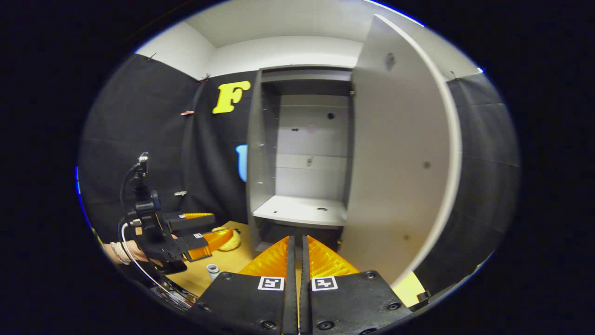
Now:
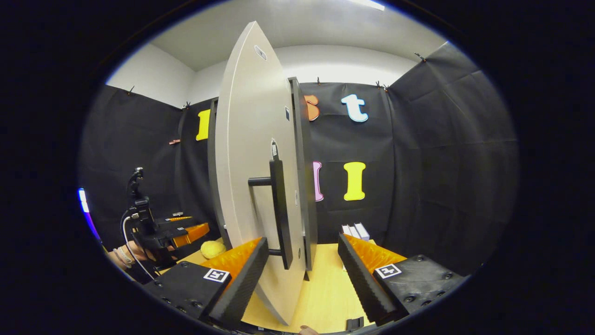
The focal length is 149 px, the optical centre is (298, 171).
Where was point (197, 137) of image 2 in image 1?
[214, 110]
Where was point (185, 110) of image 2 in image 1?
[204, 81]
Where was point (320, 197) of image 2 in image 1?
hidden
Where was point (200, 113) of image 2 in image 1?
[220, 86]
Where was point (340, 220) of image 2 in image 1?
hidden
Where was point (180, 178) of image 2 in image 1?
[187, 153]
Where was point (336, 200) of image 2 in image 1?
hidden
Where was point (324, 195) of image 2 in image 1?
hidden
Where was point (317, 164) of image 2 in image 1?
hidden
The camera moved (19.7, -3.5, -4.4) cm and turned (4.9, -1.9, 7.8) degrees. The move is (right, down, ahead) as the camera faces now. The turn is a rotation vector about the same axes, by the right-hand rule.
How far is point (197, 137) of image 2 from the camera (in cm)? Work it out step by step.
In image 1: (214, 110)
Lens distortion: too large to triangulate
Depth ≈ 107.5 cm
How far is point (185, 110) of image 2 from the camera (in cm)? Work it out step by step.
In image 1: (204, 81)
Lens distortion: too large to triangulate
Depth ≈ 112.7 cm
